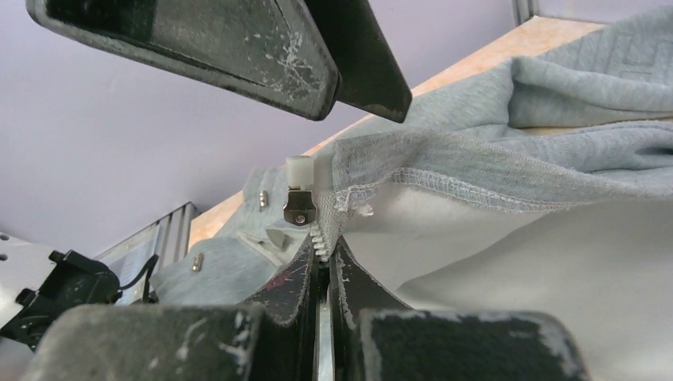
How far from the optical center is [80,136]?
54.6 centimetres

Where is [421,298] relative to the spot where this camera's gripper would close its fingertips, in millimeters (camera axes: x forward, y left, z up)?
(143, -76, -70)

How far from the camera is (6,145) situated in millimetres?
523

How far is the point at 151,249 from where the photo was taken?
58.3 cm

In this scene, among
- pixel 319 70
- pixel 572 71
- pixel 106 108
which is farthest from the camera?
pixel 106 108

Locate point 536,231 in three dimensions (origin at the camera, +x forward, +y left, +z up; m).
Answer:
(0.291, -0.170, -0.033)

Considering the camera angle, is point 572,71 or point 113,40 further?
point 572,71

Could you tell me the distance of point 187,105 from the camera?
567 mm

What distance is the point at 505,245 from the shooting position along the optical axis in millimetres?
293

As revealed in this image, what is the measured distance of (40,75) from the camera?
0.491 m

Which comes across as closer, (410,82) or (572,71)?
(572,71)

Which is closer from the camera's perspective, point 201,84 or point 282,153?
point 201,84

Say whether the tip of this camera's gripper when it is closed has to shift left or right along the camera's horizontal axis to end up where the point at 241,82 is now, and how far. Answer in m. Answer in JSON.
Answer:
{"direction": "left", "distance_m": 0.020}

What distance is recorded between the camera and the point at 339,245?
123 millimetres

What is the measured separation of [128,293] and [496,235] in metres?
0.475

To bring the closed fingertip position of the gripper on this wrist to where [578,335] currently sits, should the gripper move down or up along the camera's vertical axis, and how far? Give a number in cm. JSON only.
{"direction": "down", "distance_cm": 7.6}

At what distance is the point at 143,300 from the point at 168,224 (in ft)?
0.693

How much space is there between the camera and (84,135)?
0.548 meters

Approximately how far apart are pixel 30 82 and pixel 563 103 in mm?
702

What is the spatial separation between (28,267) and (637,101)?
1.928ft

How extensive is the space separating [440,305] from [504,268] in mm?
61

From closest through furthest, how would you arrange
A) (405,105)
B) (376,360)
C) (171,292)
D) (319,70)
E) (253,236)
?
1. (376,360)
2. (319,70)
3. (405,105)
4. (171,292)
5. (253,236)

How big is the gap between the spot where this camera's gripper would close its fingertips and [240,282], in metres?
0.274

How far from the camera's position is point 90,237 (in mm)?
638

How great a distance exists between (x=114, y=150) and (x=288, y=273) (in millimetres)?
602

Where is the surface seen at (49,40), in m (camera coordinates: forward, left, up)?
(0.474, 0.401, 0.212)

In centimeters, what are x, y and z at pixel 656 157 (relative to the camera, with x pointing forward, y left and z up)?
(27.3, -25.7, 2.8)
